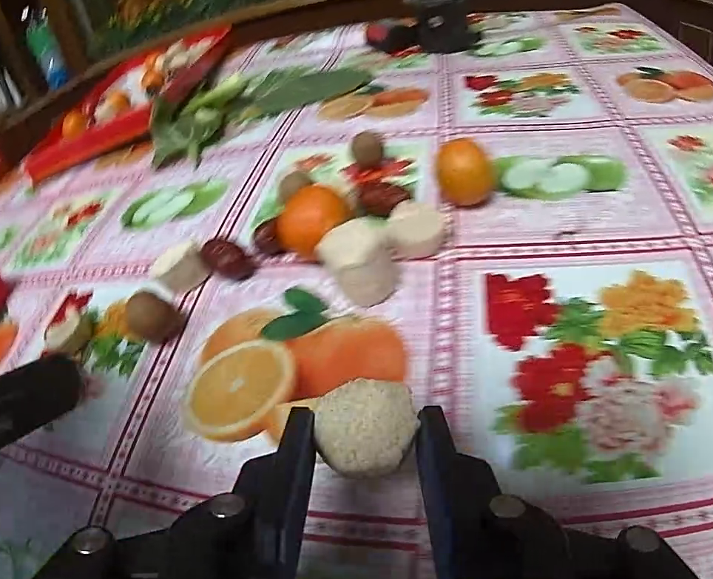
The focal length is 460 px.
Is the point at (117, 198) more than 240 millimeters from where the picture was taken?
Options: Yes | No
Yes
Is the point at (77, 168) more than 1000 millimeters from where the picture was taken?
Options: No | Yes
No
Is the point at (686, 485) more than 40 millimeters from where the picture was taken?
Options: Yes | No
Yes
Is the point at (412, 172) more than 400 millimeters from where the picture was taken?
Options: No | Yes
No
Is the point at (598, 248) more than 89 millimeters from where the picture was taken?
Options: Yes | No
Yes
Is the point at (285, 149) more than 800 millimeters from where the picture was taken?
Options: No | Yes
No
